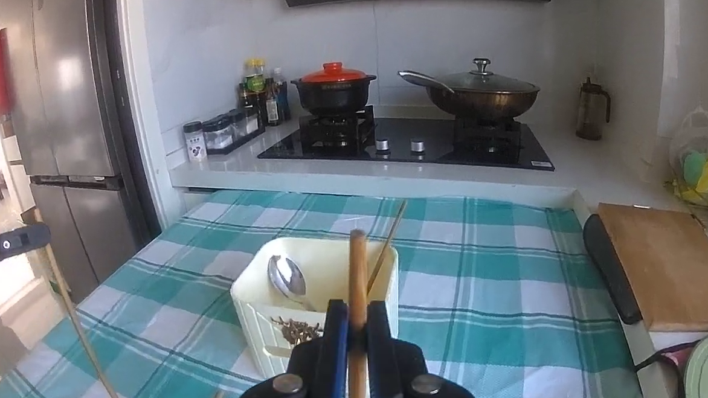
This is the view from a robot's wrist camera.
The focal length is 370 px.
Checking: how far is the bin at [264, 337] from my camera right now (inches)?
14.3 inches
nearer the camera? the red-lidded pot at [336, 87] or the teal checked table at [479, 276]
The teal checked table
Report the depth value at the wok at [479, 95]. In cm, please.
81.9 centimeters
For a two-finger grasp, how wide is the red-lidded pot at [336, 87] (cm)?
20.6 centimeters
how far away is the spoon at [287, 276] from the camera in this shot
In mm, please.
446 millimeters
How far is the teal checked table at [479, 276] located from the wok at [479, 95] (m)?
0.476 meters
